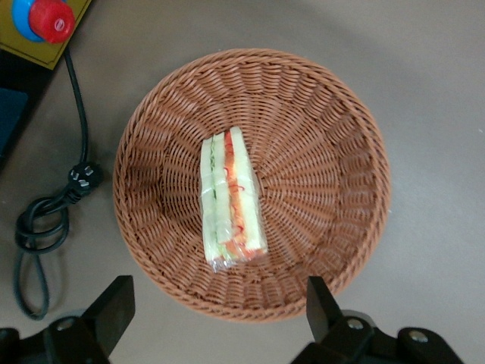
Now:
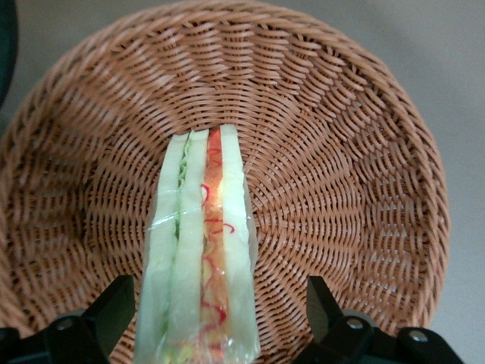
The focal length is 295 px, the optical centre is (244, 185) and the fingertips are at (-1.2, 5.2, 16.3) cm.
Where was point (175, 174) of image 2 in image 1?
[208, 164]
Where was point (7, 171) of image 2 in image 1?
[121, 181]
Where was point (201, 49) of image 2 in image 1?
[209, 84]
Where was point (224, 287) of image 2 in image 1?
[241, 215]
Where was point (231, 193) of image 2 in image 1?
[240, 169]
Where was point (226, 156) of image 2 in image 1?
[235, 148]
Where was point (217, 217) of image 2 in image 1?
[234, 183]
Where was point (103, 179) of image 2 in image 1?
[168, 175]
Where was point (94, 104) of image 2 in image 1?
[154, 132]
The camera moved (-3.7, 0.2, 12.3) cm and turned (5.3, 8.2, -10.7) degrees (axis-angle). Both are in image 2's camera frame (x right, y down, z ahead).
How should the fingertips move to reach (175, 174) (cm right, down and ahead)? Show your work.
Match in image 1: (208, 164)
Lens distortion: small
Without the rotation = (208, 164) rotated by (-5.3, -8.2, 10.7) degrees = (167, 181)
Shift in x = 167 - 175 = -8 px, too small to triangulate
Estimated depth: about 17.4 cm
Right of the camera = (x - centre x) * depth / focal length = (175 - 244) * 17.4 / 295 = -4.1 cm
Down from the camera = (y - centre y) * depth / focal length = (174 - 185) * 17.4 / 295 = -0.6 cm
Offset = (right, down, depth) - fingertips = (-4.1, -0.6, 17.4) - (-1.2, 5.2, 16.3) = (-2.9, -5.8, 1.1) cm
Would closing now pinch that exact spot? no
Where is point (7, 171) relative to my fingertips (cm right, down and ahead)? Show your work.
Match in image 1: (121, 181)
Lens distortion: small
Without the rotation = (121, 181) rotated by (-5.3, -8.2, 10.7) degrees = (69, 180)
Shift in x = 69 - 7 = 62 px
Pixels from centre = 69 - 244 = -175 px
Depth = (focal length * move right - pixels from centre * move ahead) / shift = (295 * (-3.7) - (-175) * 12.3) / 62 = (-1091.5 - (-2152.5)) / 62 = 1061 / 62 = 17.1 cm
Right of the camera: about -13.9 cm
Down from the camera: about -0.8 cm
Offset = (right, down, depth) - fingertips = (-13.9, -0.8, 17.1) - (-1.2, 5.2, 16.3) = (-12.7, -6.0, 0.8) cm
Would closing now pinch that exact spot? no
